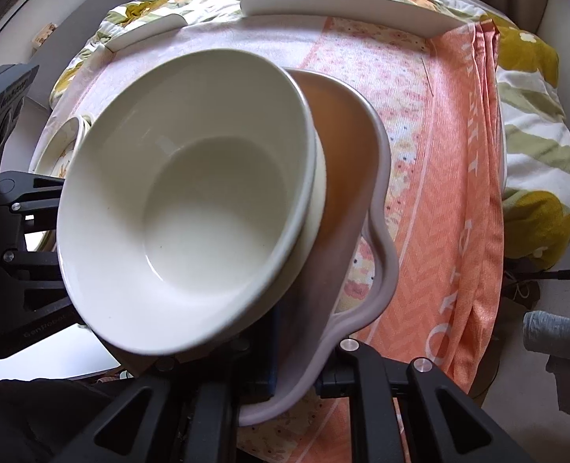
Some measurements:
Q: Tell me if the surface at (348,372) is beyond 10 centimetres from the camera. Answer yes or no.
A: no
Q: State how much farther from the camera the surface at (437,295) is than the surface at (261,113).
A: 2.0 centimetres
Q: Please tell me whether the surface at (222,79) or the surface at (179,193) is farther from the camera.
A: the surface at (179,193)
Q: Can you estimate how far the surface at (261,113) is from the surface at (222,79)?
A: 2.3 centimetres
Q: whats closer to the camera the surface at (154,270) or the surface at (237,390)
A: the surface at (237,390)
